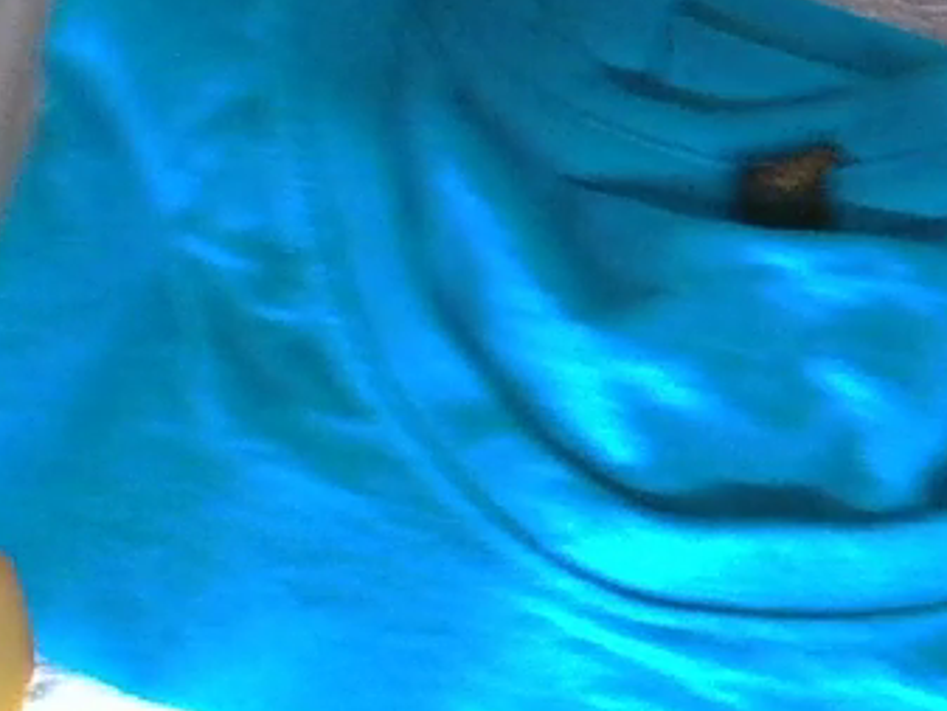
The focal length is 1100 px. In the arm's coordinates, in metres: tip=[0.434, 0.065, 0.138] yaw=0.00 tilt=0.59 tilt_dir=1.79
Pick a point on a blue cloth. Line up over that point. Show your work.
Blue cloth: at (400, 422)
Where the gripper would land: (639, 482)
Gap right in the image ≈ -0.040 m
Gap up in the image ≈ 0.009 m
Image right, in the arm's axes = (cos(yaw), sin(yaw)) = (cos(0.00), sin(0.00)) = (1.000, 0.000)
Image up, in the arm's axes = (-sin(yaw), cos(yaw)) = (0.000, 1.000)
Move = gap right * image right + gap up * image up = -0.040 * (1.000, 0.000) + 0.009 * (0.000, 1.000) = (-0.040, 0.009) m
Target = tip + move = (0.434, 0.065) + (-0.040, 0.009) = (0.394, 0.074) m
Length of the move = sqrt((-0.040)^2 + 0.009^2) = 0.041 m
Lined up already (within 0.02 m)? 0.041 >= 0.02, so no
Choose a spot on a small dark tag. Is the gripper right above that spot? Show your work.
Small dark tag: at (779, 189)
Where the gripper would land: (639, 482)
Gap right in the image ≈ 0.023 m
Gap up in the image ≈ 0.045 m
Image right, in the arm's axes = (cos(yaw), sin(yaw)) = (cos(0.00), sin(0.00)) = (1.000, 0.000)
Image up, in the arm's axes = (-sin(yaw), cos(yaw)) = (0.000, 1.000)
Move = gap right * image right + gap up * image up = 0.023 * (1.000, 0.000) + 0.045 * (0.000, 1.000) = (0.023, 0.045) m
Target = tip + move = (0.434, 0.065) + (0.023, 0.045) = (0.457, 0.110) m
Length of the move = sqrt(0.023^2 + 0.045^2) = 0.051 m
Lined up (within 0.02 m)? 0.051 >= 0.02, so no
